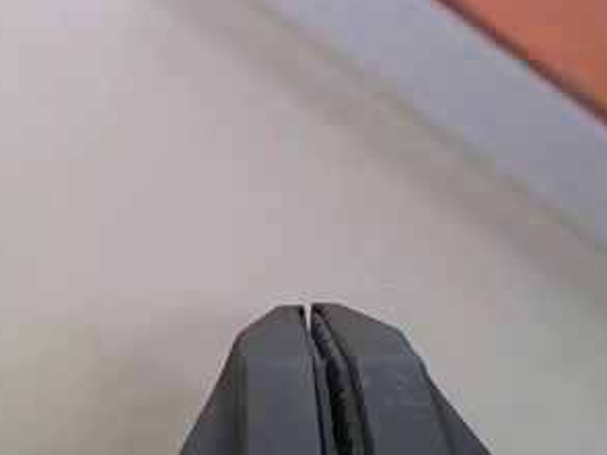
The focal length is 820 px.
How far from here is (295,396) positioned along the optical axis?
0.072 meters

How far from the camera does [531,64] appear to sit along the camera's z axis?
0.557 feet

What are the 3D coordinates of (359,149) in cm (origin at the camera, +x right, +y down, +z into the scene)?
(1.1, -1.5, 16.4)

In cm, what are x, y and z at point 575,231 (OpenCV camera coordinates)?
(5.9, 0.1, 18.3)

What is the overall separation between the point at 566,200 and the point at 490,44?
38mm

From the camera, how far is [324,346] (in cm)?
8.2

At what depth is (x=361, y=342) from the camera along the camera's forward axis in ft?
0.263

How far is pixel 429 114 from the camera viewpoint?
0.178 meters

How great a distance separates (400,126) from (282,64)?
2.8 centimetres

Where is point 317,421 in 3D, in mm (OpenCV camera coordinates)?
(1, 17, 70)

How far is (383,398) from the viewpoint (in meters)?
0.072

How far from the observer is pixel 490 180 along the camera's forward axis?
179 mm

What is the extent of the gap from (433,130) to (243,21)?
4.7 centimetres

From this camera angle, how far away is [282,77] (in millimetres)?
166

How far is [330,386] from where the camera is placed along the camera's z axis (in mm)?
76
